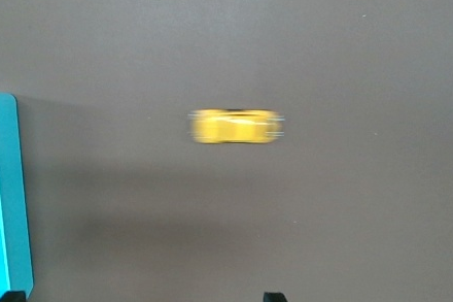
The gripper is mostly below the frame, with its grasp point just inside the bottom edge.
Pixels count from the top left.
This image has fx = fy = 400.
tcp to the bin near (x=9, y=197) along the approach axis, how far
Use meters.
About 0.349 meters, forward only.
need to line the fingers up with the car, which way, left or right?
Right, no doubt.
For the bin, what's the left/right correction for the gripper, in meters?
Looks like 0.200 meters left.
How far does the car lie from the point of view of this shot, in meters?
Depth: 0.561 meters.
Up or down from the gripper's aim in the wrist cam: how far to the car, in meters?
Target offset 0.057 meters up.
